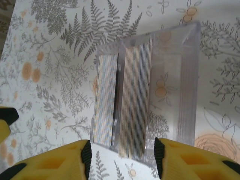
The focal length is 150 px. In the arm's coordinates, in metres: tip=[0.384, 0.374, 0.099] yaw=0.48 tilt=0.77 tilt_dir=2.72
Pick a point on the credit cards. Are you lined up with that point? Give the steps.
Credit cards: pixel (137, 101)
Where the gripper would land if it went straight down: (133, 141)
Gap right in the picture ≈ 0.004 m
Gap up in the picture ≈ 0.028 m
Picture right, in the arm's axes = (cos(yaw), sin(yaw)) = (cos(0.48), sin(0.48)) = (0.887, 0.462)
Picture up, in the arm's axes = (-sin(yaw), cos(yaw)) = (-0.462, 0.887)
Move = gap right × picture right + gap up × picture up = 0.004 × (0.887, 0.462) + 0.028 × (-0.462, 0.887) = (-0.009, 0.027) m
Goal = tip + move = (0.384, 0.374) + (-0.009, 0.027) = (0.375, 0.401) m
Distance to move = √((-0.009)² + 0.027²) = 0.028 m
Lined up (within 0.02 m)? 0.028 ≥ 0.02, so no
